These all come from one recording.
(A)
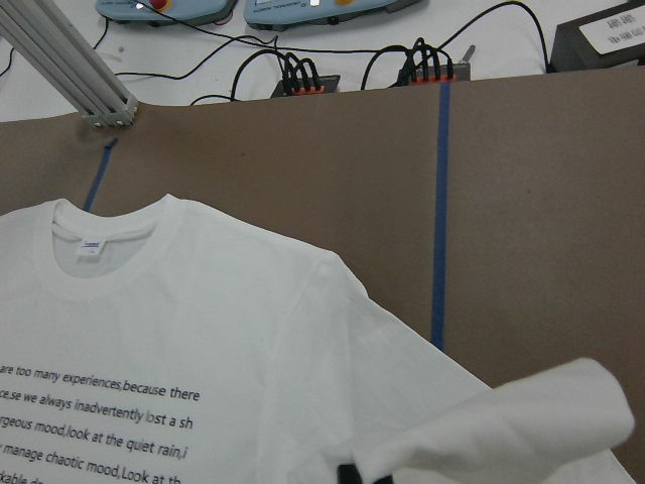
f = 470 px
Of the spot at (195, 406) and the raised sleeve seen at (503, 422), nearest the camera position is the raised sleeve seen at (503, 422).
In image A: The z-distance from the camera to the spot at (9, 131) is 64.7 centimetres.
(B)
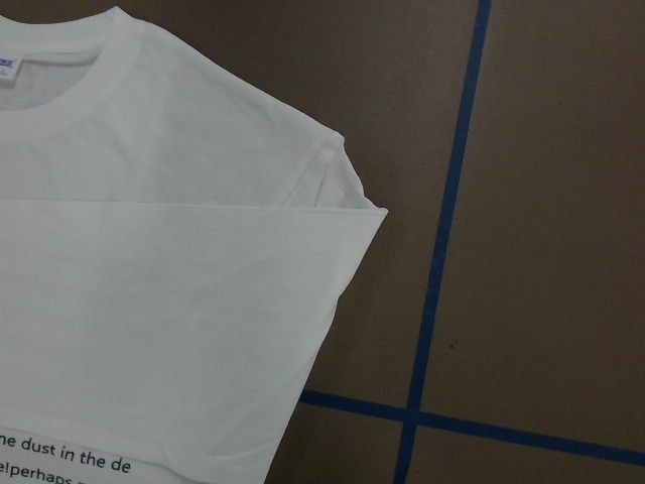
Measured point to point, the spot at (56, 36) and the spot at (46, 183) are 11.9 centimetres apart.
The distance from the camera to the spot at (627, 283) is 36.1 centimetres.
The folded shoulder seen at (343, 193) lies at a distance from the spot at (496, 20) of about 19.3 centimetres.
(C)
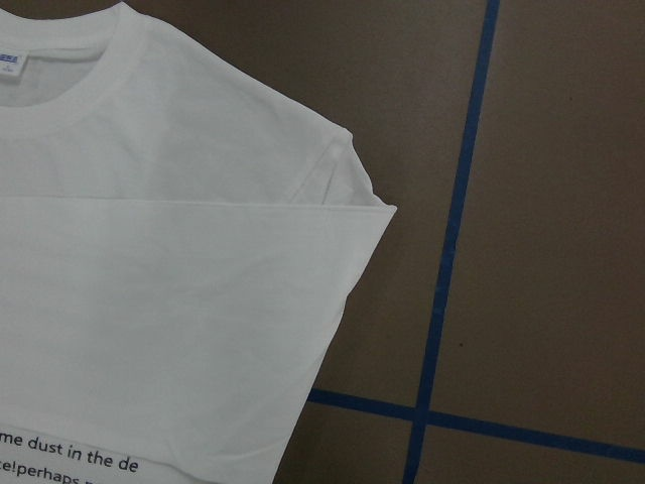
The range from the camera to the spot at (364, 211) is 34.5 centimetres.
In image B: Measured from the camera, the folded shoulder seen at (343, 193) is 35.5 centimetres away.
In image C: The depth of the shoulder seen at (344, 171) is 35.6 centimetres.
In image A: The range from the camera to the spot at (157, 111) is 58.2 centimetres.
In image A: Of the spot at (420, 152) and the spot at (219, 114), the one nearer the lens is the spot at (420, 152).
